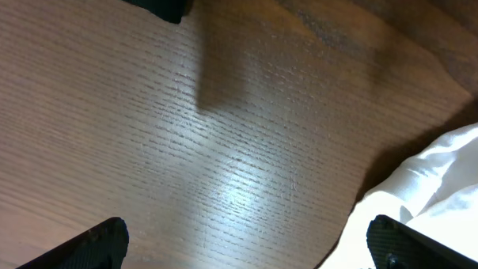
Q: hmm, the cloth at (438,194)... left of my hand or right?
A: right
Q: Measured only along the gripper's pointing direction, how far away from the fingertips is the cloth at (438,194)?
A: 0.053 meters
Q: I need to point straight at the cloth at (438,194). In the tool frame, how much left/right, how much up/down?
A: 0.116 meters to the right and 0.025 meters down
